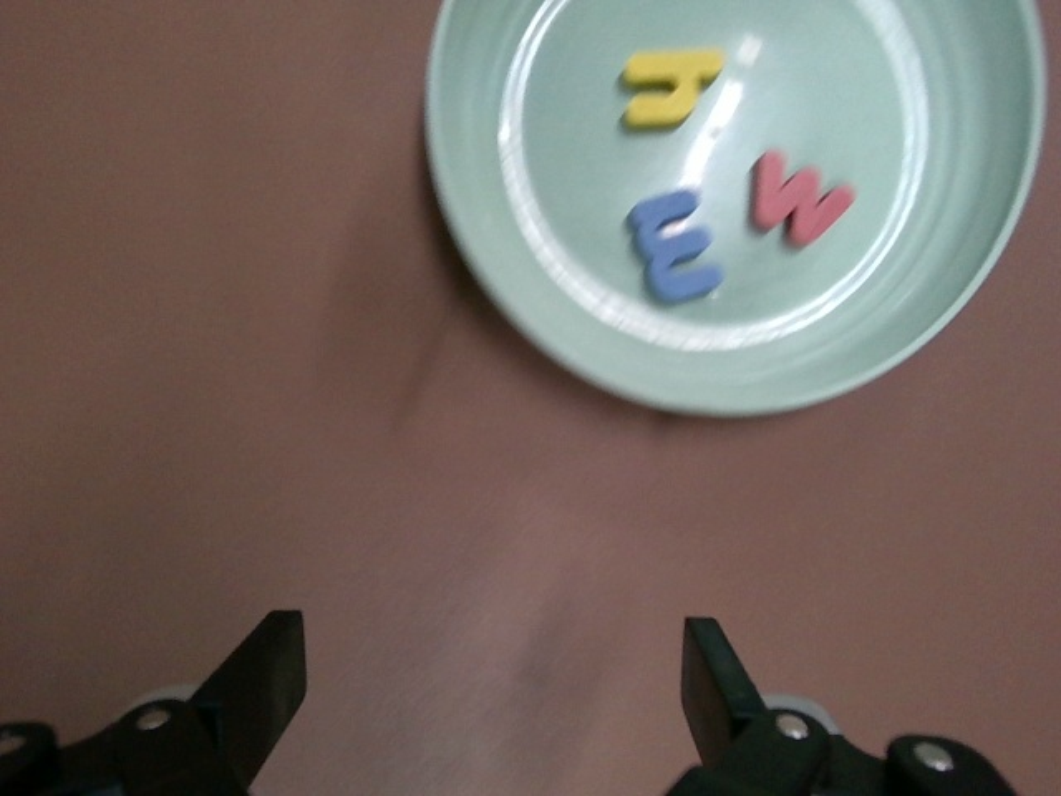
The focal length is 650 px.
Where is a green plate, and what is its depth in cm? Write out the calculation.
Pixel: (496, 266)
Endpoints: (441, 208), (1022, 208)
Apparent size = 1022 − 441 = 581 px
Physical size ≈ 18.9 cm
Depth = focal length × physical size / apparent size = 650 × 18.9 / 581 = 21.1 cm
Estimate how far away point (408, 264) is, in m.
0.23
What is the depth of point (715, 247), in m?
0.23
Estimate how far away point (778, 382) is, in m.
0.22
